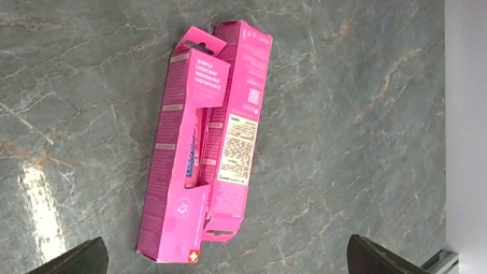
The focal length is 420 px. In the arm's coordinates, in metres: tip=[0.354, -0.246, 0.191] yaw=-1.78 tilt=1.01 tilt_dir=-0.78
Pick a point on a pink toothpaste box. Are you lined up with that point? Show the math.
Pink toothpaste box: pixel (232, 124)
Spot straight below the gripper: (56, 205)
Gap right in the picture ≈ 0.129 m
Gap up in the picture ≈ 0.058 m
Picture right, in the arm's axes = (cos(yaw), sin(yaw)) = (cos(-1.78), sin(-1.78)) = (-0.208, -0.978)
Picture up, in the arm's axes = (-sin(yaw), cos(yaw)) = (0.978, -0.208)
Move = gap right × picture right + gap up × picture up = 0.129 × (-0.208, -0.978) + 0.058 × (0.978, -0.208) = (0.030, -0.138) m
Target = tip + move = (0.354, -0.246) + (0.030, -0.138) = (0.384, -0.384) m
Distance to move = √(0.030² + (-0.138)²) = 0.141 m
Lined up (within 0.02 m)? 0.141 ≥ 0.02, so no
